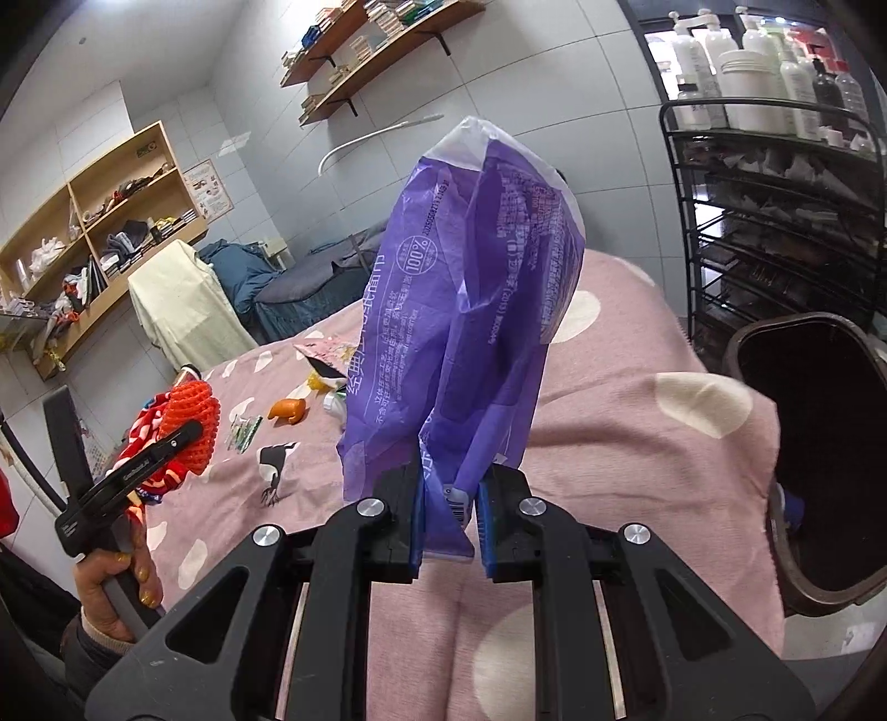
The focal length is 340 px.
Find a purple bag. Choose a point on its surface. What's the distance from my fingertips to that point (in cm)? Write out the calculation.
Where the fingertips would meet: pixel (452, 452), depth ≈ 12.9 cm
Purple bag: pixel (478, 264), depth ≈ 8.7 cm
Ahead = object depth - fingertip depth = 8.7 - 12.9 = -4.2 cm
Right of the fingertips ≈ 0.7 cm
Down from the fingertips ≈ -6.1 cm
Straight-line distance = sqrt(ahead^2 + right^2 + down^2) = sqrt((-4.2)^2 + 0.7^2 + (-6.1)^2) = 7.4 cm
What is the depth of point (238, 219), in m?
2.460
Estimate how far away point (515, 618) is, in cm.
11.5
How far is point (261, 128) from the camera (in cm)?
191.7
